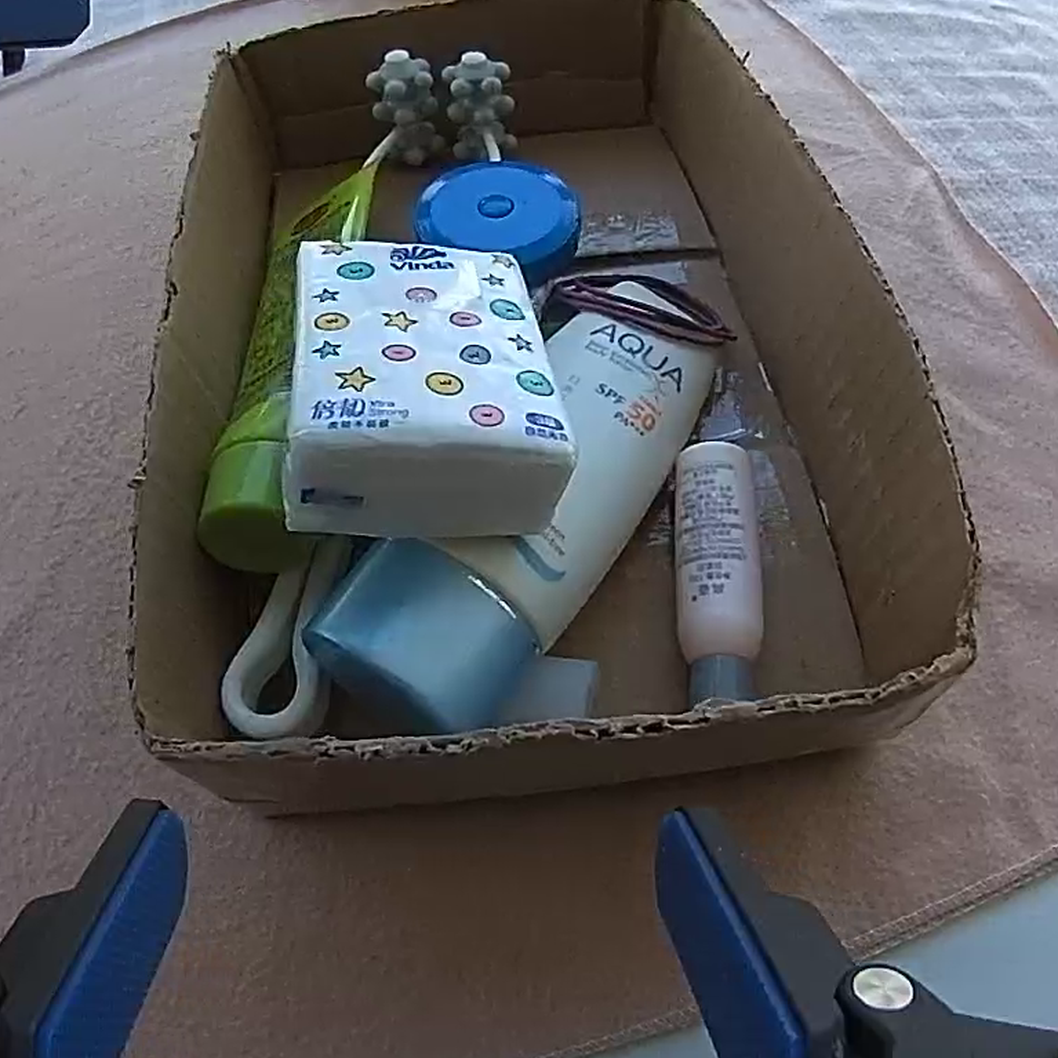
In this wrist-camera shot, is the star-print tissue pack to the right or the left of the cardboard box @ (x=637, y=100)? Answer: Left
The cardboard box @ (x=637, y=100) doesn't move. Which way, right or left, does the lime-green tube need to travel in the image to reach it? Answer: Right
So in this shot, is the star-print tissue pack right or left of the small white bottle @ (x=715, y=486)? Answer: Left
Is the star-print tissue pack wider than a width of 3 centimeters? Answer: Yes
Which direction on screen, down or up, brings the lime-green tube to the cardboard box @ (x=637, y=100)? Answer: Up
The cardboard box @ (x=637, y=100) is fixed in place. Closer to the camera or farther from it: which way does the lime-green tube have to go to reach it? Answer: Farther
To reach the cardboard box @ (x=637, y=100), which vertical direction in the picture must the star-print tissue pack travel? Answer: Up
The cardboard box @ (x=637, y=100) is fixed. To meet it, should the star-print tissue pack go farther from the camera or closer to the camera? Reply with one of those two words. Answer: Farther
